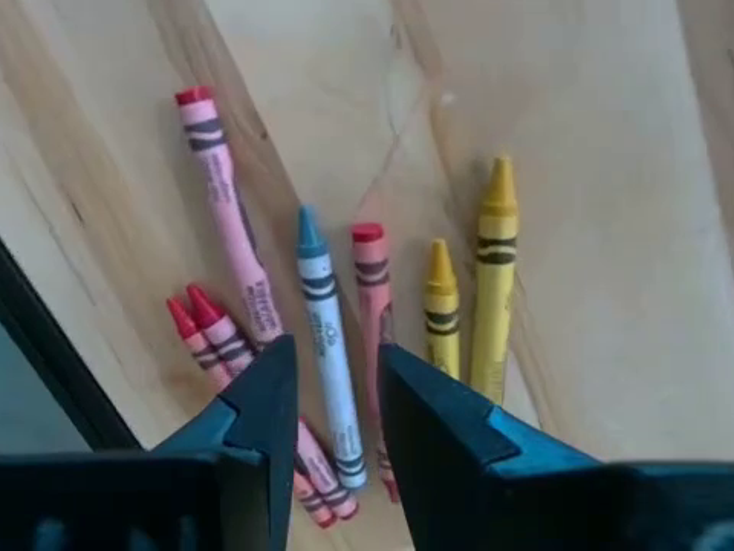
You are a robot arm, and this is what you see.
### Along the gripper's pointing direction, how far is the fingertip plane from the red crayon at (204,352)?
0.037 m.

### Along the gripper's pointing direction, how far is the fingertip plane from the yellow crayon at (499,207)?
0.019 m.

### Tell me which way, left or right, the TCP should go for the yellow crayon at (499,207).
Right.

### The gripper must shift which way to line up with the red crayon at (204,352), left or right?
Left.

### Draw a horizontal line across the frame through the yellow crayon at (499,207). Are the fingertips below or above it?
Below.

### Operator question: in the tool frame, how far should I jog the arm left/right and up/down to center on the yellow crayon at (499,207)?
0.036 m to the right / 0.030 m up.

